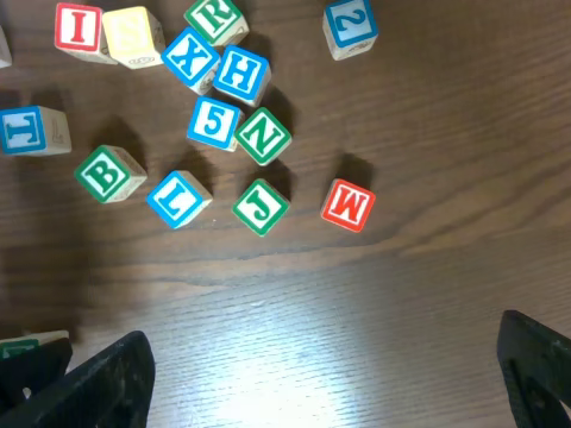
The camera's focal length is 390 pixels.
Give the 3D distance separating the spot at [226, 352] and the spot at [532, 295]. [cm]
About 25.4 cm, straight-line.
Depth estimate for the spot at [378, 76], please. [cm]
29.0 cm.
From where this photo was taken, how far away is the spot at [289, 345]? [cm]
Close to 31.5 cm.
